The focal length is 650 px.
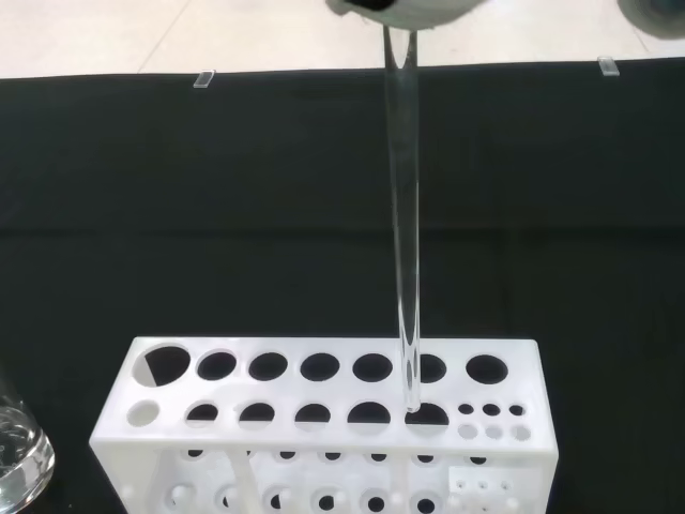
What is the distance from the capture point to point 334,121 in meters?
0.758

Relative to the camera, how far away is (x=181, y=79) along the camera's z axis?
0.871 metres

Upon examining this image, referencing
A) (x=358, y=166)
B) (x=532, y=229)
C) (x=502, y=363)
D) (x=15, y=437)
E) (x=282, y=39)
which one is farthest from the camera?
(x=282, y=39)

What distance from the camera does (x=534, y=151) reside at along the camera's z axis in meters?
0.679

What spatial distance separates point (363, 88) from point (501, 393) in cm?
56.2

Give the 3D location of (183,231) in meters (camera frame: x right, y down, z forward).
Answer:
(-0.151, -0.024, 0.613)

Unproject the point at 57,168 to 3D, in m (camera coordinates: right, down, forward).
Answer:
(-0.312, -0.097, 0.715)

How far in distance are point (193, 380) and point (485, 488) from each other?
6.91 inches

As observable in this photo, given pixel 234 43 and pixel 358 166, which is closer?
pixel 358 166

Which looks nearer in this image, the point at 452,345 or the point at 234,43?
the point at 452,345

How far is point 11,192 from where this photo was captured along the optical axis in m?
0.685

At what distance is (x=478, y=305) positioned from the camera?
1.679 ft

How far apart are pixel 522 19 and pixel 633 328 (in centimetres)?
269.9

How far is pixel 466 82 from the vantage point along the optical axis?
0.810m

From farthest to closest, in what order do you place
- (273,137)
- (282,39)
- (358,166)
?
(282,39) → (273,137) → (358,166)

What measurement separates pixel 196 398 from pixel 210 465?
88mm

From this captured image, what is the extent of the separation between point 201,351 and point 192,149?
405mm

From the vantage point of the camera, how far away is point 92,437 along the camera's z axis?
0.335m

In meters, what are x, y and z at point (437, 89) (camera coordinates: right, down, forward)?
(0.112, -0.207, 0.803)

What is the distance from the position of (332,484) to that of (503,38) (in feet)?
8.752

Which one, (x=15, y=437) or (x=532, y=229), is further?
(x=532, y=229)

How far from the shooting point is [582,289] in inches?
20.42

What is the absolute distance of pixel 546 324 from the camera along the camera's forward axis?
492mm
